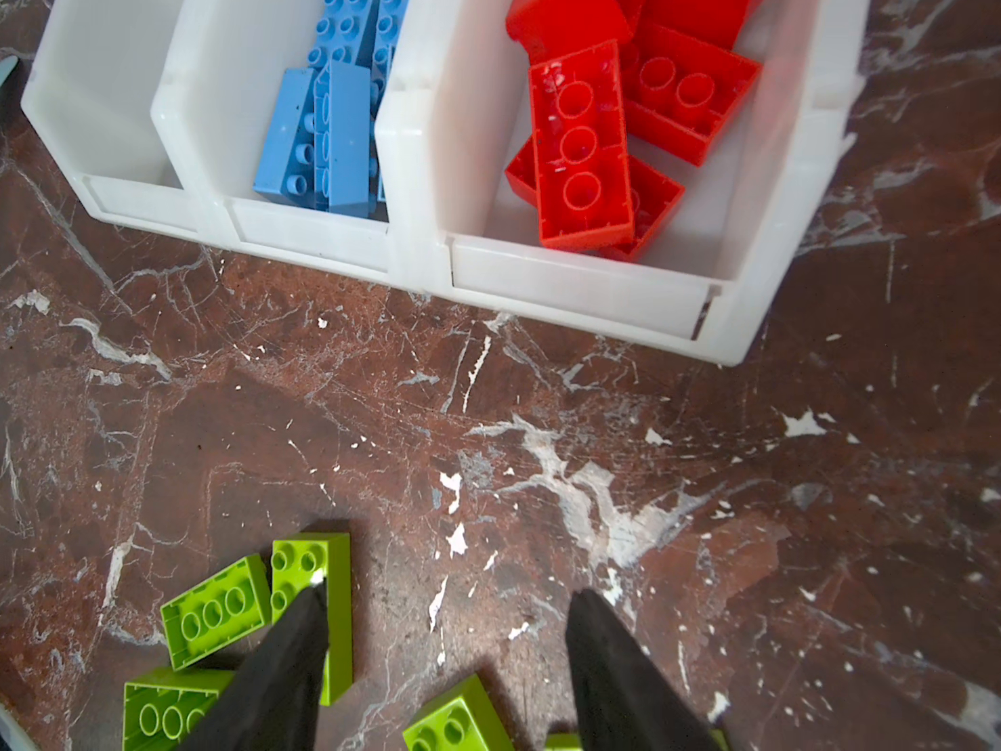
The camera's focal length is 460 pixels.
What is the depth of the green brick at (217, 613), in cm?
22.3
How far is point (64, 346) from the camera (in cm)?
33.3
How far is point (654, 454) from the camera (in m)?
0.184
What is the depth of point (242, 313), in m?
0.274
